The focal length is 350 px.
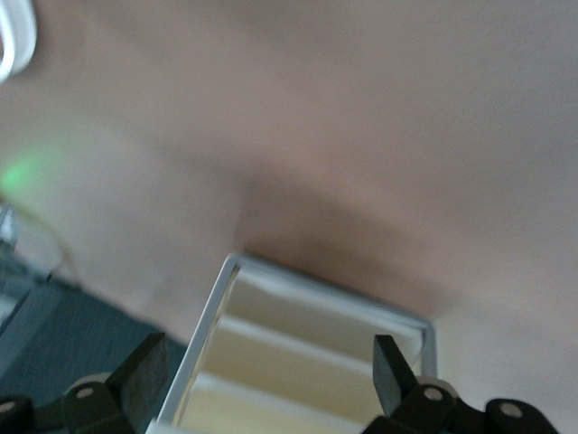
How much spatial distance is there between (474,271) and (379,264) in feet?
0.316

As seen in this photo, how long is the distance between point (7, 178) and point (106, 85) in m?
0.280

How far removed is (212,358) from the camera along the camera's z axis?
379 mm

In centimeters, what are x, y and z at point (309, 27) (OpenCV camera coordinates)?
(1.1, -12.6, 22.7)

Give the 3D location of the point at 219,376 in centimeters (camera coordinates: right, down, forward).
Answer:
(-7.6, 16.3, 36.5)

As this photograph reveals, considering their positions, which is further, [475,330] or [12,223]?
[12,223]

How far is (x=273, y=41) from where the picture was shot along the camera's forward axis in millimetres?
239

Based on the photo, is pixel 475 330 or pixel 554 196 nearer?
pixel 554 196

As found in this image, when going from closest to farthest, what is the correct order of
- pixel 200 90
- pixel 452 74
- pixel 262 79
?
pixel 452 74 → pixel 262 79 → pixel 200 90

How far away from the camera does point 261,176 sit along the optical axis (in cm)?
33.9

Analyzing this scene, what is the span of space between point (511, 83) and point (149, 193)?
36.2 centimetres

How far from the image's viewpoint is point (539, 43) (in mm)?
201

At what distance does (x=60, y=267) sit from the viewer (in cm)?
65.5

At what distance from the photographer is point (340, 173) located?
0.310 m

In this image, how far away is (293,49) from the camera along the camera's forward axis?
240 millimetres

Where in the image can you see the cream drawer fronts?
(307, 357)

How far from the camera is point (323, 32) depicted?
0.227m

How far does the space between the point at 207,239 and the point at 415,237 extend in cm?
25.2
